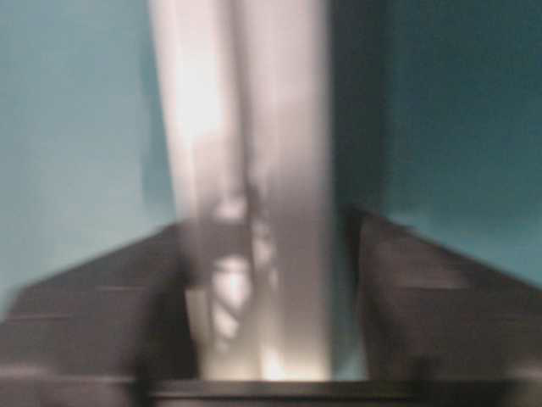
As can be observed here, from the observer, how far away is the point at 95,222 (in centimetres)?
17.1

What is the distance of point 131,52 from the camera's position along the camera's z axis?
0.498ft

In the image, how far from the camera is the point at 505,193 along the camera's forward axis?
0.17 meters

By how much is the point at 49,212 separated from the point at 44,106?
0.108ft

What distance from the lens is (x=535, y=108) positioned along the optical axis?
0.511 ft

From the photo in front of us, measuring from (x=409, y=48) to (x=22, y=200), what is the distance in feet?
0.40

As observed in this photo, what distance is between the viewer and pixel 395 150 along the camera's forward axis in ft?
0.54

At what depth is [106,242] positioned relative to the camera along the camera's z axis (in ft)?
0.57

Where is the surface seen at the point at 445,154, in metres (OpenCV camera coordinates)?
(0.052, -0.017, 0.161)

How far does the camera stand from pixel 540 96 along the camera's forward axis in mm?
154

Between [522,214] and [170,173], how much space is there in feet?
0.35

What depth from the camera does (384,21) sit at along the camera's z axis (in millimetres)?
156

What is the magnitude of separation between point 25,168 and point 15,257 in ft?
0.10

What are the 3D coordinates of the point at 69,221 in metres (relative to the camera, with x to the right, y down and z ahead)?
(-0.062, 0.003, 0.171)

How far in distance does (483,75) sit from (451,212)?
4.1 cm

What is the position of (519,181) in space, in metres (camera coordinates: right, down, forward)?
(0.075, -0.009, 0.164)

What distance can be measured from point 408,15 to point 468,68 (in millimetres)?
22

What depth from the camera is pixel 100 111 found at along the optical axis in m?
0.16
